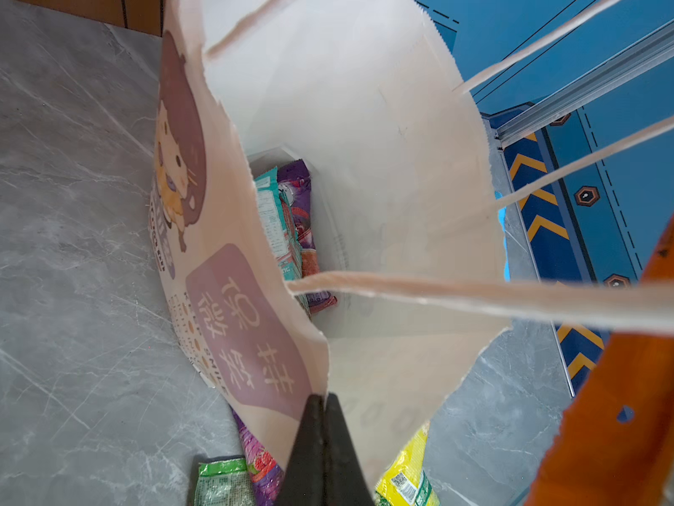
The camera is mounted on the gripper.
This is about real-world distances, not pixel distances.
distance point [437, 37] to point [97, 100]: 0.352 m
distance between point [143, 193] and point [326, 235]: 0.207 m
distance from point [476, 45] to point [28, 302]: 0.676 m
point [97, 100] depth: 0.298 m
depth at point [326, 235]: 0.326 m
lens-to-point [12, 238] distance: 0.242 m
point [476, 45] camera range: 0.486 m
